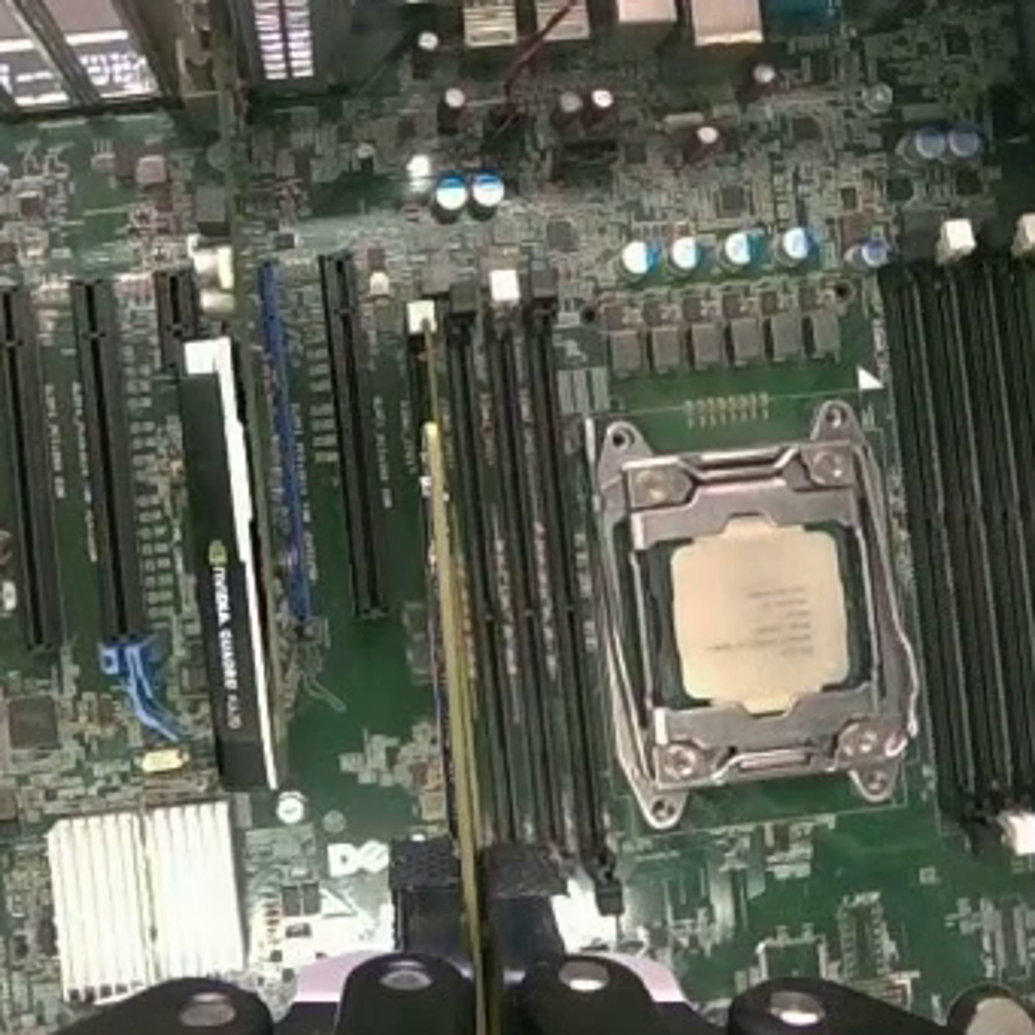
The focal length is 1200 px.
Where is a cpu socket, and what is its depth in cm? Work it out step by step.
Position in the image: (748, 599)
Opposite edges: (731, 450), (773, 779)
Span in pixels = √((773 − 731)² + (779 − 450)²) = 332 px
Actual span ≈ 8.3 cm
Distance from the camera = focal length × actual span ÷ span in pixels = 1200 × 8.3 ÷ 332 = 30.0 cm
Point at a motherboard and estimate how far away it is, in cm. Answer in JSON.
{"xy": [559, 462], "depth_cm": 30.3}
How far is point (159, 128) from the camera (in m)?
0.304
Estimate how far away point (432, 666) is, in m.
0.303
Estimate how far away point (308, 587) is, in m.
0.298
